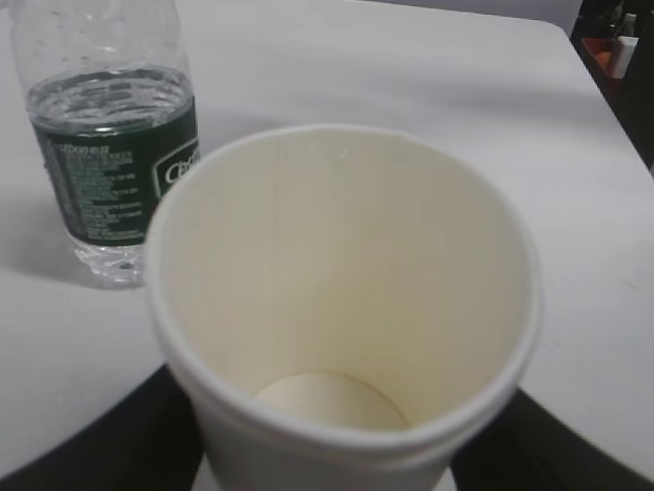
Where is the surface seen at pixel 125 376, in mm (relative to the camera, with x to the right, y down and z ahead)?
(-77, 50, 201)

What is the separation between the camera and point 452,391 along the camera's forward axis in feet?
0.375

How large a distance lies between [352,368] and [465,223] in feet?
0.222

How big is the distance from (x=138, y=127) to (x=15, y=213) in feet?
0.432

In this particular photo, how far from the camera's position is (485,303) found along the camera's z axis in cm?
9.8

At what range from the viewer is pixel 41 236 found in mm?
260

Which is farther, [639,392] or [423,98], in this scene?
[423,98]

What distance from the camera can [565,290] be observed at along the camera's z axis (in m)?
0.254

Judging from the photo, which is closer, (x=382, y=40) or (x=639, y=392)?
(x=639, y=392)

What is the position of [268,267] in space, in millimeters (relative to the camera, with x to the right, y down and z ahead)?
(-14, 5, 122)

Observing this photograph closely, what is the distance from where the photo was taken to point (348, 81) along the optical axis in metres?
0.438

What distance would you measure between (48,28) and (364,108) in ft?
0.860

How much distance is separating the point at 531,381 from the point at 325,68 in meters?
0.333

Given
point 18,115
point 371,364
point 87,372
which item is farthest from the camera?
point 18,115

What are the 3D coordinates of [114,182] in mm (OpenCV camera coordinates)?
(-79, -23, 191)

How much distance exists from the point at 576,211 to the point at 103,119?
0.259 meters

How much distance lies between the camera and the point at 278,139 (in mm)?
106

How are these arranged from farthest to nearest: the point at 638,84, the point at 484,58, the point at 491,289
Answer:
the point at 638,84 > the point at 484,58 > the point at 491,289

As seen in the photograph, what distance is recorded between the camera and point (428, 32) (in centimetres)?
55.6

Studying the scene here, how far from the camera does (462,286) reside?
0.105 metres

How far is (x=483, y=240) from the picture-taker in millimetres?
99

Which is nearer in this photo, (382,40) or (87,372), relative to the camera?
(87,372)

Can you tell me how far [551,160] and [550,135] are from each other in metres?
0.039
